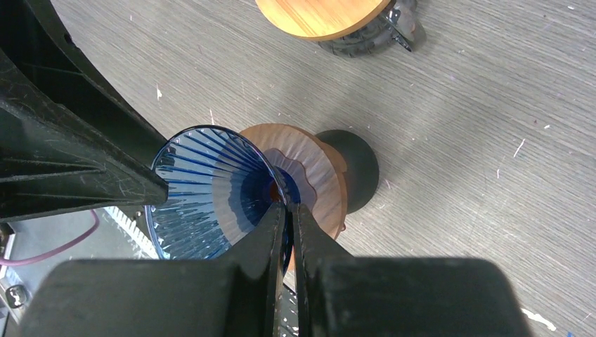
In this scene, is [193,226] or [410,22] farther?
[410,22]

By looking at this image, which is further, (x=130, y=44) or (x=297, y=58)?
(x=130, y=44)

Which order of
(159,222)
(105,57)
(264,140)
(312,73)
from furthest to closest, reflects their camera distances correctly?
1. (105,57)
2. (312,73)
3. (264,140)
4. (159,222)

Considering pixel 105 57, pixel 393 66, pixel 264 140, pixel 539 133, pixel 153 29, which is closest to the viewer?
pixel 264 140

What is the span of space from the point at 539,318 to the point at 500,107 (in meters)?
0.189

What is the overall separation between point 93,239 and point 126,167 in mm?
498

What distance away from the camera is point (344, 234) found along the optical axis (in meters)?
0.334

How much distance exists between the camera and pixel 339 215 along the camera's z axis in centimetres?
18.1

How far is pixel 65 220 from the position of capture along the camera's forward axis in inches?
22.69

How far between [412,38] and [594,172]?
0.588 ft

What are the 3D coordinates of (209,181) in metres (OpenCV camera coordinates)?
(-0.051, 0.005, 0.183)

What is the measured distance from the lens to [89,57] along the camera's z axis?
490 mm

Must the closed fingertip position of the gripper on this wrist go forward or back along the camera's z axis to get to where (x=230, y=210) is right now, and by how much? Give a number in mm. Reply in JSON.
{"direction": "forward", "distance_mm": 47}

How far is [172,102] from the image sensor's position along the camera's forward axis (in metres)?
0.422

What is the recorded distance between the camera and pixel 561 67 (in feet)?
0.782

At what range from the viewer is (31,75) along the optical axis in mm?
142

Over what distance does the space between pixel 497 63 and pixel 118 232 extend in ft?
1.847

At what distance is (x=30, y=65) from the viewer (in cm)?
14.0

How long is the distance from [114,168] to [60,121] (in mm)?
31

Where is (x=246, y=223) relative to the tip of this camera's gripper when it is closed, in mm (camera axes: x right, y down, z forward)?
(-29, 16, 52)

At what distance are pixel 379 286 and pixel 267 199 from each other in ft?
0.594

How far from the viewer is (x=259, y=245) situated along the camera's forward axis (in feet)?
0.294

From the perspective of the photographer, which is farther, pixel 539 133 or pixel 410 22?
pixel 539 133

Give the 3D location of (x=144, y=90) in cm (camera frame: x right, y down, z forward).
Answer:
(-22.0, -12.1, 44.3)

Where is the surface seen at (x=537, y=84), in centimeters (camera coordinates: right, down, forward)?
(19.9, -7.2, 24.6)

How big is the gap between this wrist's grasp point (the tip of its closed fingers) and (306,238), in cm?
5.4

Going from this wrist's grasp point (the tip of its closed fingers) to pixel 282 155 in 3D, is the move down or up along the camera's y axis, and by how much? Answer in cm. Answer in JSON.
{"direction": "up", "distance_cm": 2.9}
